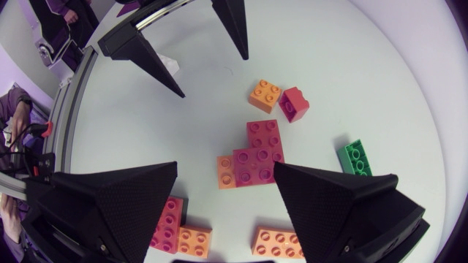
**Width of the orange brick @ x=264, y=97 please.**
3.1 centimeters

**Say how far the orange brick @ x=264, y=97 is from the green brick @ x=352, y=153.**
13.2 centimeters

**How far away from the viewer does the orange brick @ x=264, y=97 sit?**
19.7 centimeters

